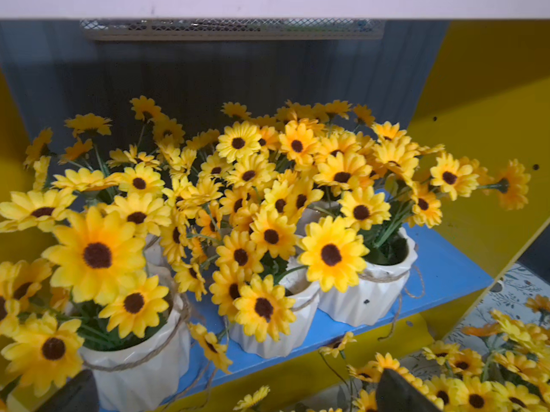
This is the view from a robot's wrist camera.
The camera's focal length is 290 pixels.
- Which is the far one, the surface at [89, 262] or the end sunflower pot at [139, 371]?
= end sunflower pot at [139, 371]
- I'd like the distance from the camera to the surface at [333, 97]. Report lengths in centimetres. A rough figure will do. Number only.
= 62
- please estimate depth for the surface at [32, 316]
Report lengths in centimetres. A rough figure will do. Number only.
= 12
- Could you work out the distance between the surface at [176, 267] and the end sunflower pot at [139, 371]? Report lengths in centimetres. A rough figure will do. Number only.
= 7
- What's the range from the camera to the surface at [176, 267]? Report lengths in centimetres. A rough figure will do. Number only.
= 20
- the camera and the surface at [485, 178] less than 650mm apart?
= yes
